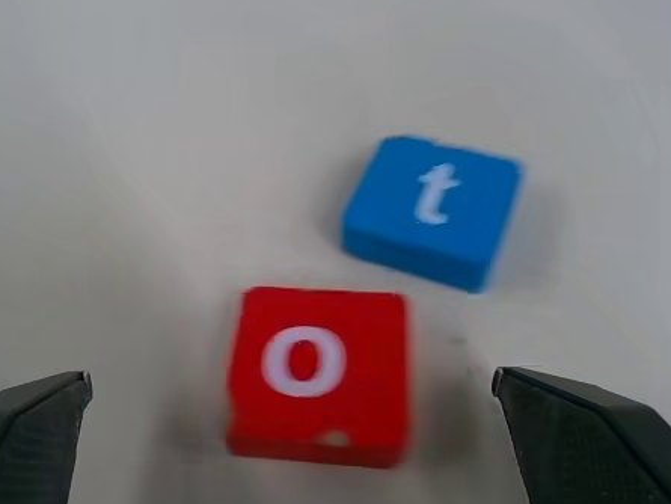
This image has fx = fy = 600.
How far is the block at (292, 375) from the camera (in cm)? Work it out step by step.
Real size: about 3.2 cm
Edges: (228, 372), (407, 381)
Size in the image = sqrt((407 - 228)^2 + (381 - 372)^2) = 179 px
Depth = focal length * real size / size in the image = 600 * 3.2 / 179 = 10.7 cm
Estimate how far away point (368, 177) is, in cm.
12.9
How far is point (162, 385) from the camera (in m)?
0.12
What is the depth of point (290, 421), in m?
0.10
